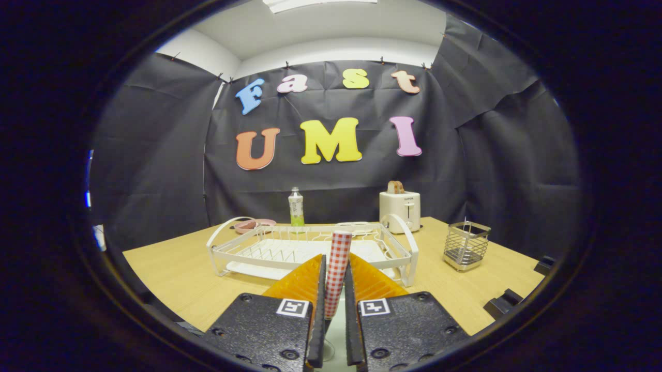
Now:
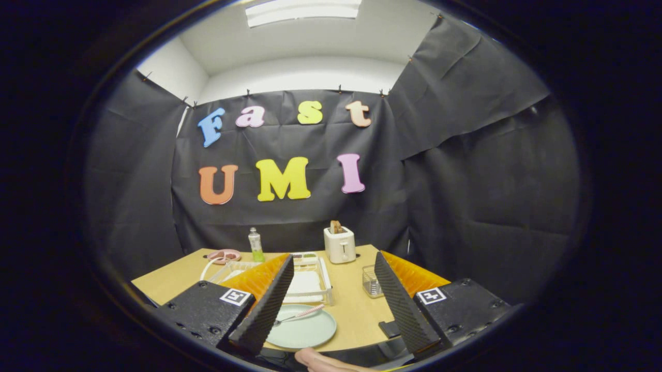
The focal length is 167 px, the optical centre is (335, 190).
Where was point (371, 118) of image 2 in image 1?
[419, 86]
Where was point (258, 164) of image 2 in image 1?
[303, 125]
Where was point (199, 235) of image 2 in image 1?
[231, 204]
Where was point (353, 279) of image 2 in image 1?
[425, 249]
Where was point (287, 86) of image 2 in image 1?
[326, 58]
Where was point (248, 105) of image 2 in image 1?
[289, 74]
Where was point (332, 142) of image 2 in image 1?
[382, 105]
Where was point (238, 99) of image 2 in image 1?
[277, 70]
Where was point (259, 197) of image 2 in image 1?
[303, 160]
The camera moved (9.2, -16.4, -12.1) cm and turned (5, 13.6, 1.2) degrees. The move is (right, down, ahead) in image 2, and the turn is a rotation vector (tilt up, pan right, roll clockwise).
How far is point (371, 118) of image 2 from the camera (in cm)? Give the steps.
In image 1: (419, 86)
Lens distortion: too large to triangulate
Estimated depth ≈ 123.0 cm
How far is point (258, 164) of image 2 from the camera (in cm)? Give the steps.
In image 1: (303, 125)
Lens distortion: too large to triangulate
Estimated depth ≈ 101.2 cm
